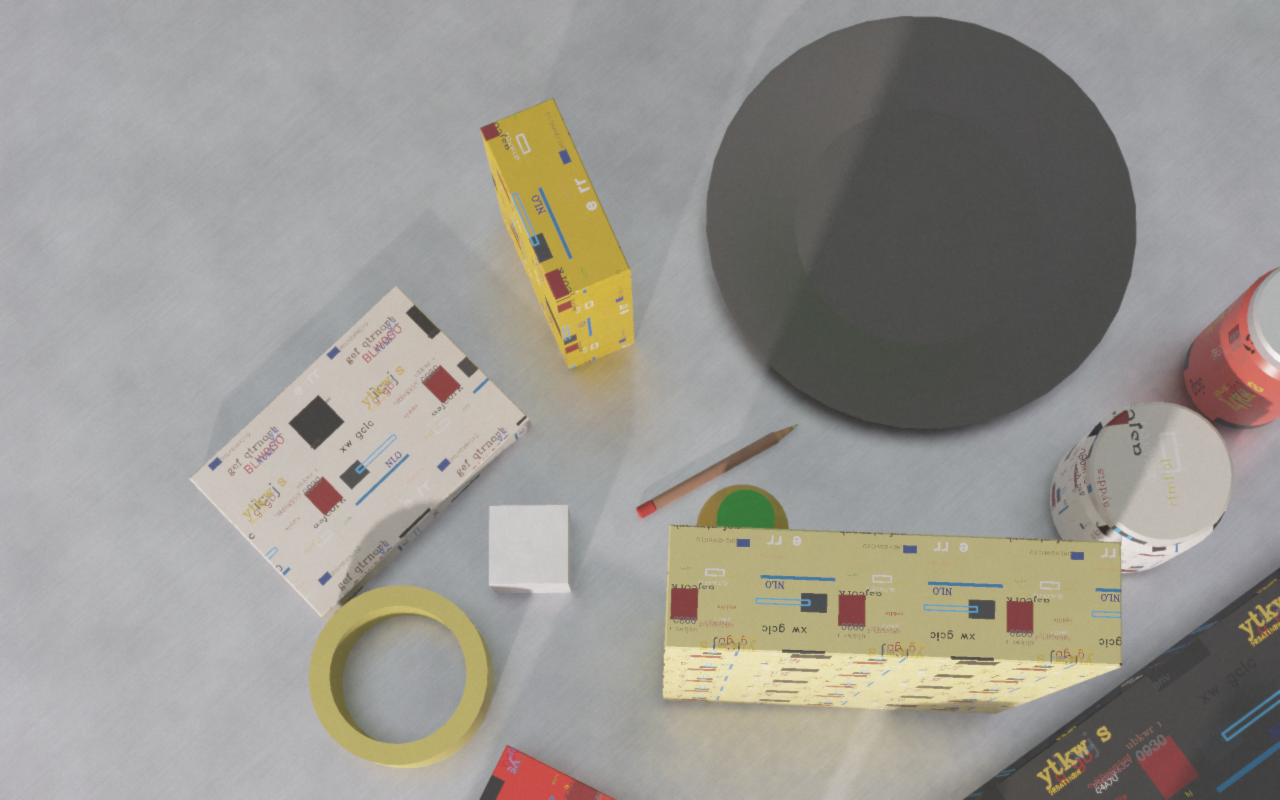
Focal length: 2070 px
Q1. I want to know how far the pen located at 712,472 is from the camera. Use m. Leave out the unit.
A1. 1.2

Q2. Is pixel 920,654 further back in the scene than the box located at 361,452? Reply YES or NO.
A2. NO.

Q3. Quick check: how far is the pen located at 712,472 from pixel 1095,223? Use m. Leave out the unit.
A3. 0.3

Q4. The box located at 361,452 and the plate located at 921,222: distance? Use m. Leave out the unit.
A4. 0.4

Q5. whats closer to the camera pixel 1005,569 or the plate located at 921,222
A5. pixel 1005,569

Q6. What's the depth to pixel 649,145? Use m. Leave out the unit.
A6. 1.3

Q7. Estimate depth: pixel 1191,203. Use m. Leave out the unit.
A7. 1.2

